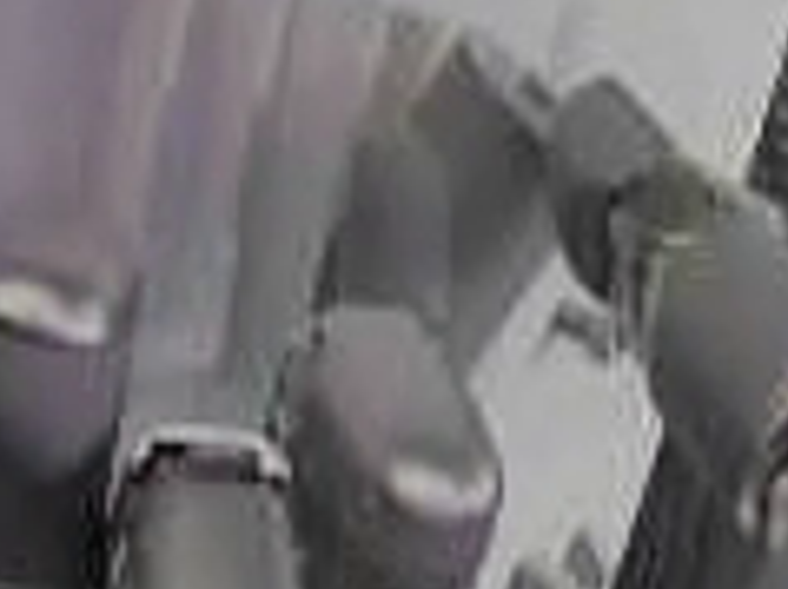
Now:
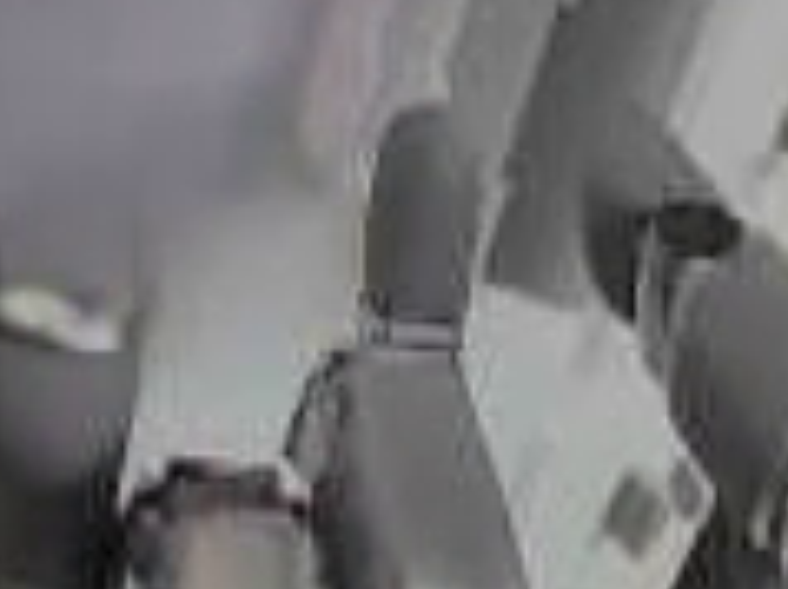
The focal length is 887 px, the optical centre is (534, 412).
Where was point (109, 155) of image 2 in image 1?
out of view
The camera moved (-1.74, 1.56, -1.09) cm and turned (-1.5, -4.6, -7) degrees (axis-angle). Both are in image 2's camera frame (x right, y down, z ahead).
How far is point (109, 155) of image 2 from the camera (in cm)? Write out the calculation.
Same point in image 1: out of view, so can't triangulate
Depth: about 12.2 cm
